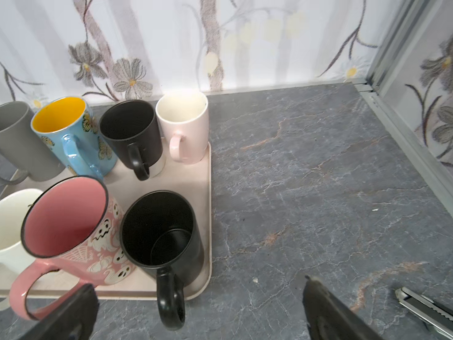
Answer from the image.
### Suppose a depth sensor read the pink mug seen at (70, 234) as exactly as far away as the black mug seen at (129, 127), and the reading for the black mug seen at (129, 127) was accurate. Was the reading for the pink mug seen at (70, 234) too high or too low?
too high

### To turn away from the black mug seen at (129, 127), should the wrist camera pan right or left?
right

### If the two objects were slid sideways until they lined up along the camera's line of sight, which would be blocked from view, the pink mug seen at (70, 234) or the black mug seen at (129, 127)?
the black mug

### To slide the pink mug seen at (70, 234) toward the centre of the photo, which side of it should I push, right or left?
left

